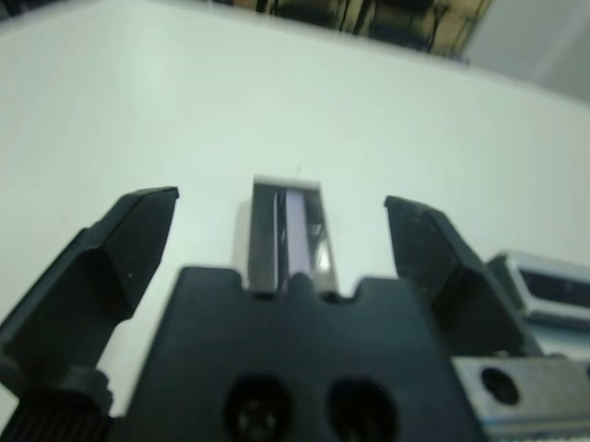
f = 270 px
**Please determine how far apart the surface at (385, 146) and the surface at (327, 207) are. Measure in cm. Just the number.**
15.1

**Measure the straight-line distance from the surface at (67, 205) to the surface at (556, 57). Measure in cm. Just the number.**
318.0

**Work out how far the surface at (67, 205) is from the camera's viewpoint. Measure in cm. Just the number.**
21.7

